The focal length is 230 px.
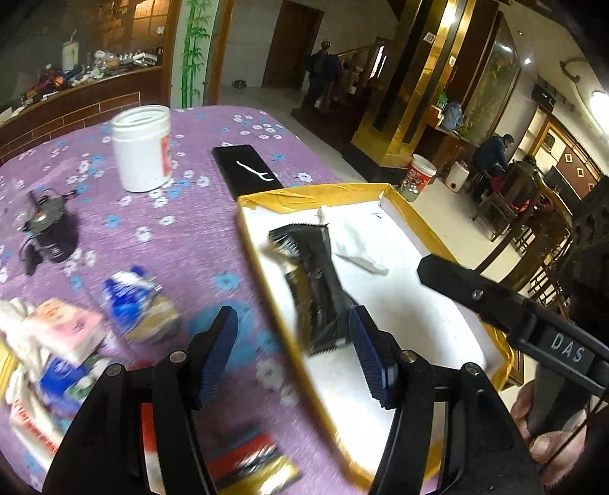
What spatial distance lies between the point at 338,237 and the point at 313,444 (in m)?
0.215

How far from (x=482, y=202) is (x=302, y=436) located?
3.657 meters

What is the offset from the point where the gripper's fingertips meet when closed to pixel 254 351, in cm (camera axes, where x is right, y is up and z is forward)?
(-3.2, -5.2, 5.4)

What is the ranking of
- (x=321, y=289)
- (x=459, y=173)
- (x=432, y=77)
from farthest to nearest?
(x=459, y=173)
(x=432, y=77)
(x=321, y=289)

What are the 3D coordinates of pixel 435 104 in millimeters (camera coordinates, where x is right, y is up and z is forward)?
(1305, 1315, 1536)

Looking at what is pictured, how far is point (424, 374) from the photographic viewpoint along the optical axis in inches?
2.52

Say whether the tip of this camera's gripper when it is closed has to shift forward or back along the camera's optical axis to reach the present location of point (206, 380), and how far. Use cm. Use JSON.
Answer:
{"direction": "back", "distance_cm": 5.9}

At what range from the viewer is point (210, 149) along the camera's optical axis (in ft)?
1.268

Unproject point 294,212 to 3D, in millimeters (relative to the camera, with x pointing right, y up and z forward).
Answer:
(3, 47, 293)

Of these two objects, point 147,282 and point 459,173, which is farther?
point 459,173

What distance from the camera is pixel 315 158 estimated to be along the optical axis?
45.0 cm

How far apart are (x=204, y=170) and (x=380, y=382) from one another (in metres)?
0.361

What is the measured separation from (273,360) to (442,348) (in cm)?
18.7

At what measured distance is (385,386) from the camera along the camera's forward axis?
67 mm

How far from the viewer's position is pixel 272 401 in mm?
159

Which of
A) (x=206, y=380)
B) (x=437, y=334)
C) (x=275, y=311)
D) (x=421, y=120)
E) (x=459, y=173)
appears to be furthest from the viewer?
(x=459, y=173)

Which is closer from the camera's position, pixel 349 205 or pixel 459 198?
pixel 349 205

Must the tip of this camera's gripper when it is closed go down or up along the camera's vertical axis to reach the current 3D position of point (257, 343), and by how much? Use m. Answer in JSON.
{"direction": "down", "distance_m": 0.046}

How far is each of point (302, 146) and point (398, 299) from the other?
0.372 m

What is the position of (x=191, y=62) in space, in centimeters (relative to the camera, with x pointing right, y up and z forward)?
(-52.2, 97.0, 84.2)

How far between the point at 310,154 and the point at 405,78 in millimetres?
1759

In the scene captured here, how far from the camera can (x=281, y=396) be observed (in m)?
0.163

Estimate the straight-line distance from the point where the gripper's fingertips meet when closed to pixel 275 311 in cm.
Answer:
4.7

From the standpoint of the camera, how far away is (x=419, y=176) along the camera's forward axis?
2003 mm

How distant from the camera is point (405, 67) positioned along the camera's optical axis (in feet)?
4.341

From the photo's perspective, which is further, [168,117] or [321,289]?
[168,117]

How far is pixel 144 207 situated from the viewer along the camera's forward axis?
262mm
